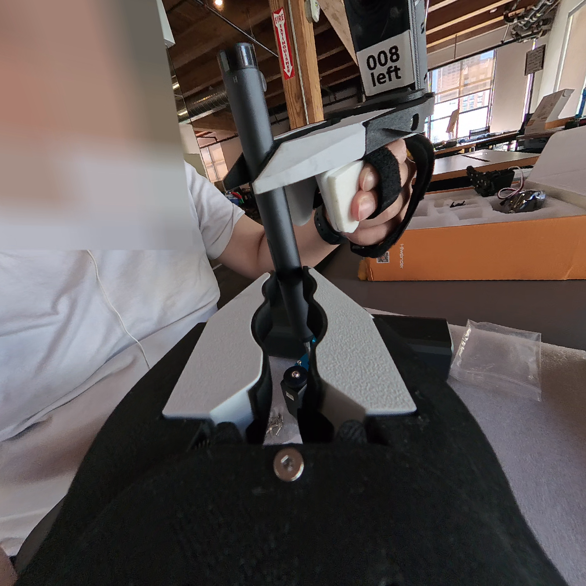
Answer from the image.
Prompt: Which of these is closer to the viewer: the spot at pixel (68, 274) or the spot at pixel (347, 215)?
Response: the spot at pixel (347, 215)

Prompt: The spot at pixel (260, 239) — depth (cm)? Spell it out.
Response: forty-five centimetres

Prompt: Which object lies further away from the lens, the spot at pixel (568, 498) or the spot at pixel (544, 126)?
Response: the spot at pixel (544, 126)

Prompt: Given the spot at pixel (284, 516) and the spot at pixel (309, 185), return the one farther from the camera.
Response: the spot at pixel (309, 185)

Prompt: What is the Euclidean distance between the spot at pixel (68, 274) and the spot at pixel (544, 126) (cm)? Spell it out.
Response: four hundred eight centimetres

